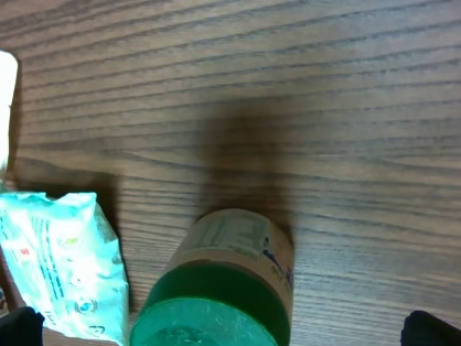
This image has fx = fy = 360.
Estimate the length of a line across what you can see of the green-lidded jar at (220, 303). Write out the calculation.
True size: about 6.2 cm
Edges: (146, 303), (291, 303)
Size in pixels = 291 - 146 = 145 px
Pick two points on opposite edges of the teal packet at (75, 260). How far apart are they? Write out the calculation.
True size: about 7.4 cm
Edges: (15, 283), (118, 244)
Size in pixels = sqrt((118 - 15)^2 + (283 - 244)^2) = 110 px
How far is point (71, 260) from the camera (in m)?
0.210
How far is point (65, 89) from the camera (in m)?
0.201
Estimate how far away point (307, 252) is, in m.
0.211
